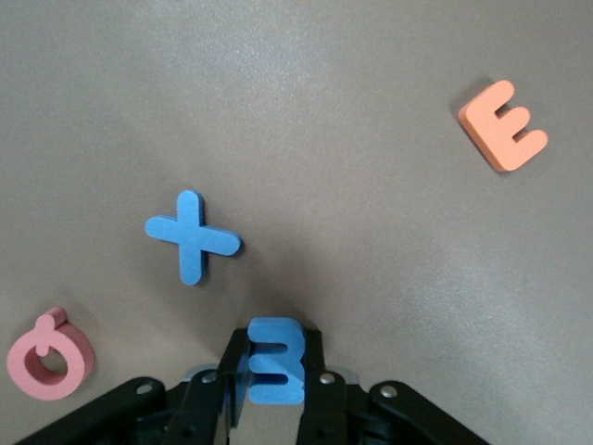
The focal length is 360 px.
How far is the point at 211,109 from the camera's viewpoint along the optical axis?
0.143m

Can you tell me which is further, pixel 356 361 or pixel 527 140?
pixel 356 361

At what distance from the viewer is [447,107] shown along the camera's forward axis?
0.470ft

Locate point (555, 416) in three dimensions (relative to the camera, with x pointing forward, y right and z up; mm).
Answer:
(164, 118, -88)

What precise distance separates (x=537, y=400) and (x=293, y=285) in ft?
0.409

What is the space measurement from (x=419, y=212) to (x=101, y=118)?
0.444 feet

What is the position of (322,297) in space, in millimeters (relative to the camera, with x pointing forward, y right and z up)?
(155, 10, -31)

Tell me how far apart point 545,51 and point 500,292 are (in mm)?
99

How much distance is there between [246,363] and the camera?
14.7 cm

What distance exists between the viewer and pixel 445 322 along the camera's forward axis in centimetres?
15.7

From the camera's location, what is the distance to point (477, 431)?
0.543 ft

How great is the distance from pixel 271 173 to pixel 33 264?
109 mm

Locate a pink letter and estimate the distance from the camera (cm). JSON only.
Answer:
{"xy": [49, 354], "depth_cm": 15.8}

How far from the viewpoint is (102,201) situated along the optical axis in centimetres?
14.9

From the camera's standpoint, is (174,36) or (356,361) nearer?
(174,36)

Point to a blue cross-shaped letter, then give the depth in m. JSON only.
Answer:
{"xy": [191, 236], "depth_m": 0.143}

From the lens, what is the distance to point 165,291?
0.507 ft

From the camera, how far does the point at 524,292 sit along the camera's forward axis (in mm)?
155
